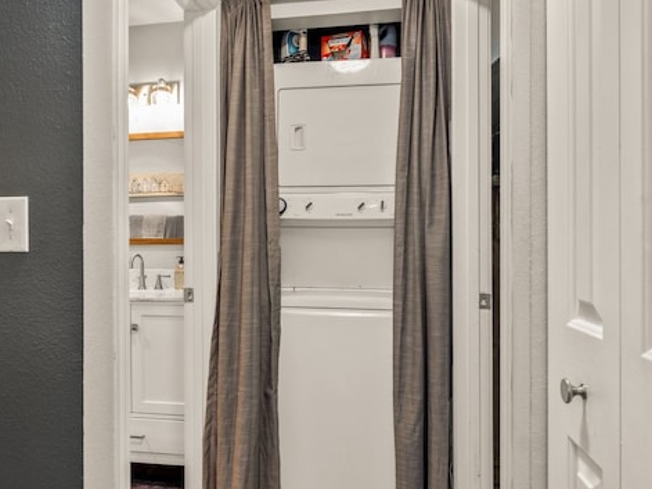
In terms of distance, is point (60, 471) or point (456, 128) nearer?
point (60, 471)

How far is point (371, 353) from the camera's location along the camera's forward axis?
2166 mm

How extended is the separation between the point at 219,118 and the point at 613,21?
1611mm

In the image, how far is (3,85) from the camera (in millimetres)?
1201

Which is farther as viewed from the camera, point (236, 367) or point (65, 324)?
point (236, 367)

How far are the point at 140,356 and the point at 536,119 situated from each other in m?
2.15

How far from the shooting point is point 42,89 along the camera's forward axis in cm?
119

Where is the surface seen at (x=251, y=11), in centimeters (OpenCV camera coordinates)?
(-31, -94, 219)

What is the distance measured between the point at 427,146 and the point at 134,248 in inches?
73.3

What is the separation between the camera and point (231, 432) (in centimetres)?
213

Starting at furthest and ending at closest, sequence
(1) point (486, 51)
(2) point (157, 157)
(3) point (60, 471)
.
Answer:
(2) point (157, 157) > (1) point (486, 51) > (3) point (60, 471)

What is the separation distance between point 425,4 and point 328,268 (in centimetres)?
110

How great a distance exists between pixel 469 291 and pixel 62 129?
1.52 meters

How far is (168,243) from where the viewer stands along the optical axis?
3.07 metres

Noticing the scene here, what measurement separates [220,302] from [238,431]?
519mm

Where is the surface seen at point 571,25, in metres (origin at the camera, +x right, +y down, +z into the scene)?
(0.46, -0.42, 1.08)

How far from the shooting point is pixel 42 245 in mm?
1180

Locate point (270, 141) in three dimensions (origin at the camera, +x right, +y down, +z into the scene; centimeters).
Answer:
(-23, -42, 218)

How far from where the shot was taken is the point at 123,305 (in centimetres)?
130

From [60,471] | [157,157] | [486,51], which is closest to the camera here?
[60,471]

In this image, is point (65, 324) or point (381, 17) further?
point (381, 17)

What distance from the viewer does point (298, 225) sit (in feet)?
7.57

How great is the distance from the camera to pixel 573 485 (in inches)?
41.2
